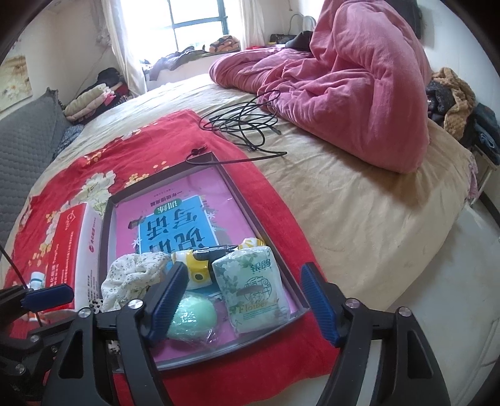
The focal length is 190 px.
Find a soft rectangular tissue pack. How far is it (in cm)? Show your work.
Location: (253, 292)
Opposite edges: (222, 297), (281, 278)
Size in pixels = √((281 − 222)² + (297 − 278)²) = 62 px
Physical size ≈ 5.5 cm
Distance from the camera = focal length × physical size / size in pixels = 190 × 5.5 / 62 = 16.9 cm
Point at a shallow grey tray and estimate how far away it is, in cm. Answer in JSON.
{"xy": [235, 192], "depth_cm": 28.7}
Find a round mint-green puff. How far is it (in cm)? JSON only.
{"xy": [192, 317], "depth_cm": 15.4}
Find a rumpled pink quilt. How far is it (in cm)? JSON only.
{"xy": [353, 90], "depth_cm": 25.3}
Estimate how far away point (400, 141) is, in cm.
21.8
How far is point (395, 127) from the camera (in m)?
0.208
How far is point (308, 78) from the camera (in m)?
0.420
